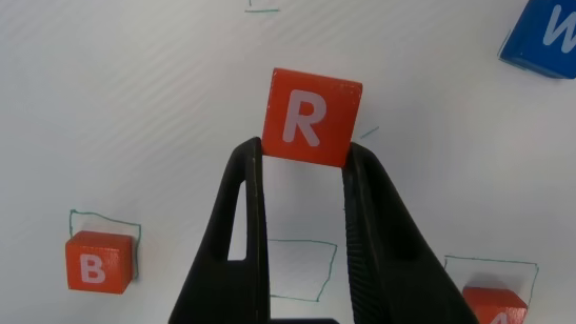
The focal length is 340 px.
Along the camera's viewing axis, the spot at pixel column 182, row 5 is 15.6 centimetres out.
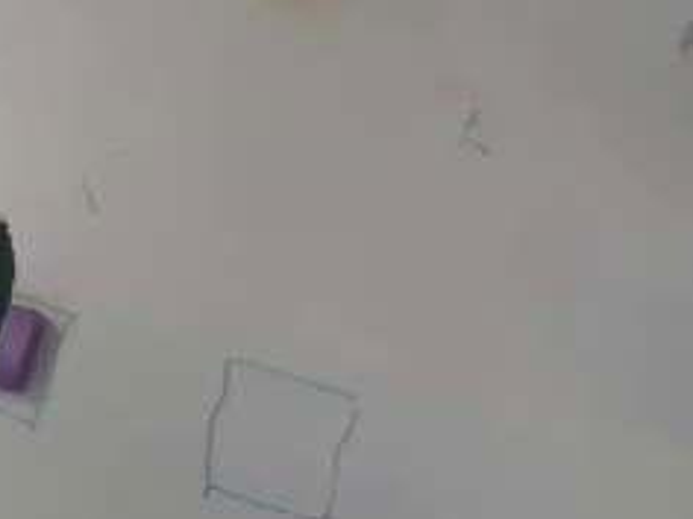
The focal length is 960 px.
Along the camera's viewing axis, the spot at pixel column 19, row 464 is 33.1 centimetres out.
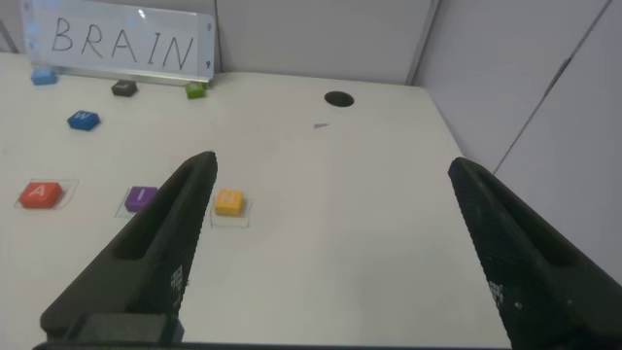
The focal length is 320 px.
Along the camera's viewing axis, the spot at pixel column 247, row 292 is 32.2 centimetres out.
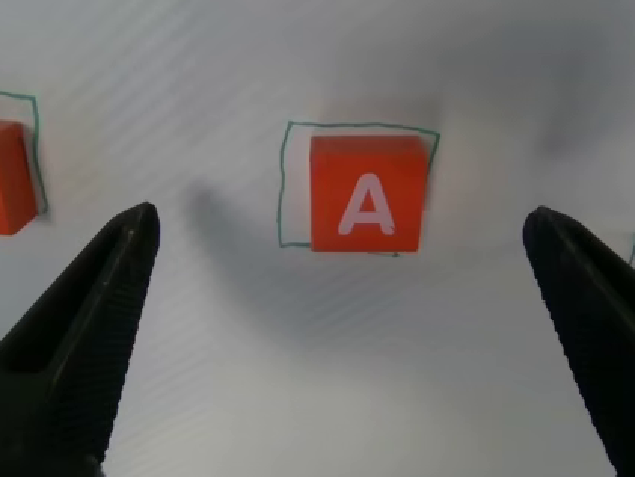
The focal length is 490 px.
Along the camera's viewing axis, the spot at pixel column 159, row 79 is 12.7 centimetres out.
